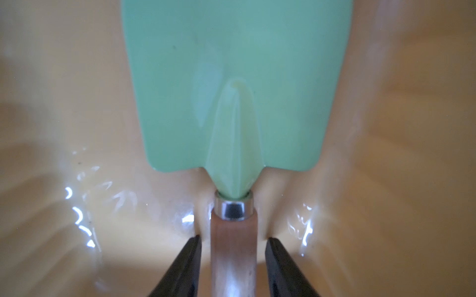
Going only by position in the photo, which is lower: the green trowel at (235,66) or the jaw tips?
the jaw tips

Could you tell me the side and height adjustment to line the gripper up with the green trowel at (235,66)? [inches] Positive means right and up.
[+0, +3]

